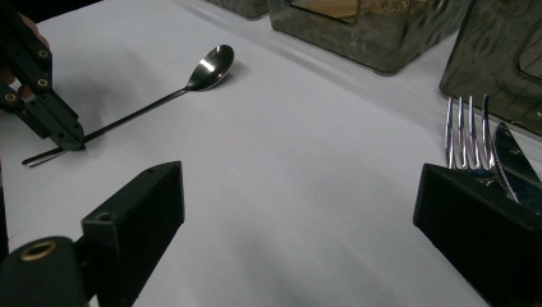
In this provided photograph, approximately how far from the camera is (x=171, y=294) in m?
0.131

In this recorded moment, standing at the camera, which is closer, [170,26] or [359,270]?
[359,270]

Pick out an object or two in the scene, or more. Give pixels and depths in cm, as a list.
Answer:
- fork (481, 173): 14.3 cm

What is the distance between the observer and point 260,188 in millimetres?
163

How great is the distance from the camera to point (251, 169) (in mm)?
174

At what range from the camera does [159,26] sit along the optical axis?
353 mm

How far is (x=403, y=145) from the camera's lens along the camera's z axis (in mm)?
167

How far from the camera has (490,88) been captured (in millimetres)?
162

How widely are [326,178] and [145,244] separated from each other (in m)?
0.112

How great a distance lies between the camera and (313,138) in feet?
0.596

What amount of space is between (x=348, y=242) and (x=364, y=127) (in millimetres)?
80

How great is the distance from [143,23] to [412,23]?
33.2 cm

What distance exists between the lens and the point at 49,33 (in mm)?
398

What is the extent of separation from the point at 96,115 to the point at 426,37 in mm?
278

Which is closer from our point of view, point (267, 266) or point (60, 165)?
point (267, 266)

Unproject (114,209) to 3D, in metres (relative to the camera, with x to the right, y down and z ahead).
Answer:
(-0.035, 0.013, 0.062)

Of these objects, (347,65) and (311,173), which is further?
(347,65)

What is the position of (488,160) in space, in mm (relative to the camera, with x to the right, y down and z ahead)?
(116, 4, 147)
